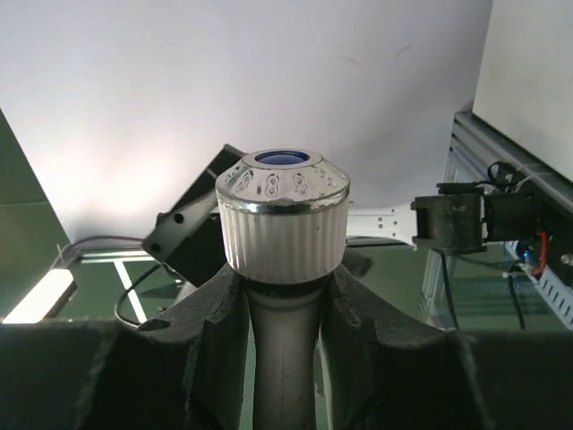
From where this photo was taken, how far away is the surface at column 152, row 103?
approximately 69.4cm
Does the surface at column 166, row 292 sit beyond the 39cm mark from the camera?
yes
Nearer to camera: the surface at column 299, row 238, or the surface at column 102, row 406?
the surface at column 102, row 406
